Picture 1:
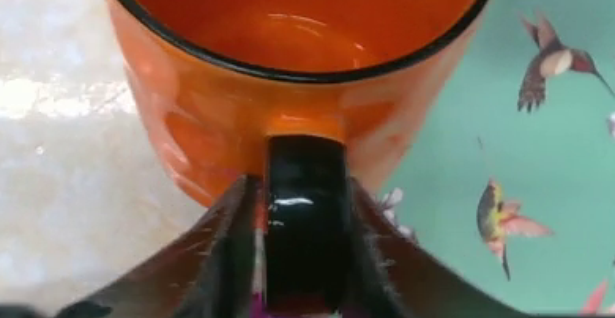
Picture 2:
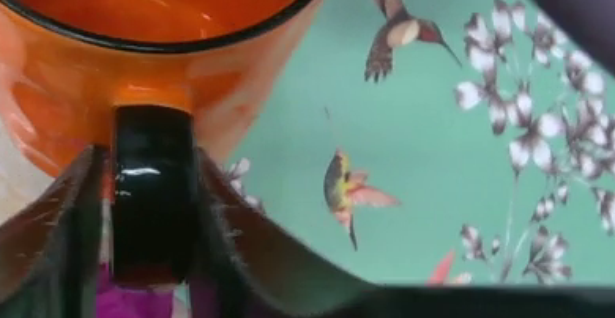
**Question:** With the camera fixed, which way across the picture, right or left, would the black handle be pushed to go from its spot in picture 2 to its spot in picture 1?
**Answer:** right

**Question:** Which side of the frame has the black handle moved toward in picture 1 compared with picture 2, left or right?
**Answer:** right

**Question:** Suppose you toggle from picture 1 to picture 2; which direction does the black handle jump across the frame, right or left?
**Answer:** left

